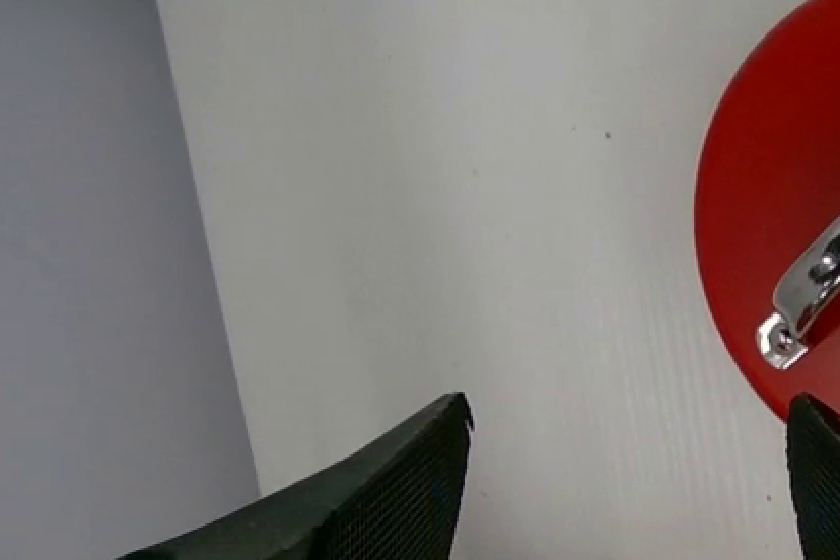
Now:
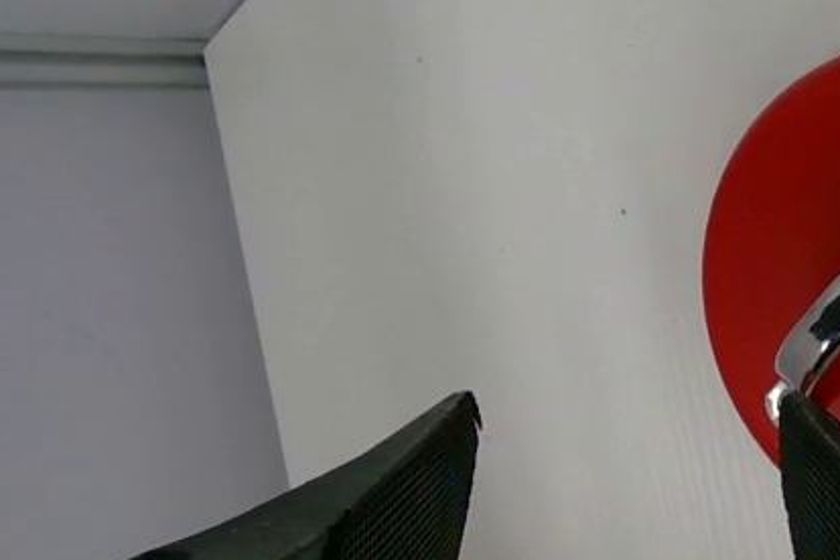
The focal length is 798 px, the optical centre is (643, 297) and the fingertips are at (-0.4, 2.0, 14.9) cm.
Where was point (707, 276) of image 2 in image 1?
[699, 206]
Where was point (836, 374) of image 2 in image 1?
[836, 309]
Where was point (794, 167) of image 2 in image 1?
[801, 94]
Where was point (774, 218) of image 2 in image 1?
[776, 146]
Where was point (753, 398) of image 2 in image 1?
[744, 331]
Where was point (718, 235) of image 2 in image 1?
[714, 163]
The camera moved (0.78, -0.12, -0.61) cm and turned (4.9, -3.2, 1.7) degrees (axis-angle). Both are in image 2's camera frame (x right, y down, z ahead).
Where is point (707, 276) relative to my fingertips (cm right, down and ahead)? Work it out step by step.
Match in image 1: (699, 206)
Lens distortion: small
With the camera's turn undone = (699, 206) rotated by (-4.9, 3.2, -1.7) degrees = (742, 272)
Parallax in x = 742 - 707 = 35 px
Pixels from centre = 742 - 643 = 99 px
Depth = (focal length · move right - pixels from centre · move ahead) / parallax = (798 · 0.78 - 99 · (-0.61)) / 35 = (622.44 - (-60.39)) / 35 = 682.83 / 35 = 19.5 cm
Right of the camera = (x - centre x) · depth / focal length = (707 - 643) · 19.5 / 798 = 1.6 cm
Down from the camera = (y - centre y) · depth / focal length = (276 - 297) · 19.5 / 798 = -0.5 cm
Offset = (right, down, depth) - fingertips = (1.6, -0.5, 19.5) - (-0.4, 2.0, 14.9) = (2.0, -2.5, 4.6) cm
Would the fingertips close on that exact spot? no
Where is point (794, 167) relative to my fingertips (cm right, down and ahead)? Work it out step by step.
Match in image 1: (801, 94)
Lens distortion: small
With the camera's turn undone = (801, 94) rotated by (-4.9, 3.2, -1.7) degrees = (839, 158)
Parallax in x = 839 - 794 = 45 px
Pixels from centre = 839 - 643 = 196 px
Depth = (focal length · move right - pixels from centre · move ahead) / parallax = (798 · 0.78 - 196 · (-0.61)) / 45 = (622.44 - (-119.56)) / 45 = 742 / 45 = 16.5 cm
Right of the camera = (x - centre x) · depth / focal length = (794 - 643) · 16.5 / 798 = 3.1 cm
Down from the camera = (y - centre y) · depth / focal length = (167 - 297) · 16.5 / 798 = -2.7 cm
Offset = (right, down, depth) - fingertips = (3.1, -2.7, 16.5) - (-0.4, 2.0, 14.9) = (3.5, -4.7, 1.6) cm
Would the fingertips close on that exact spot? no
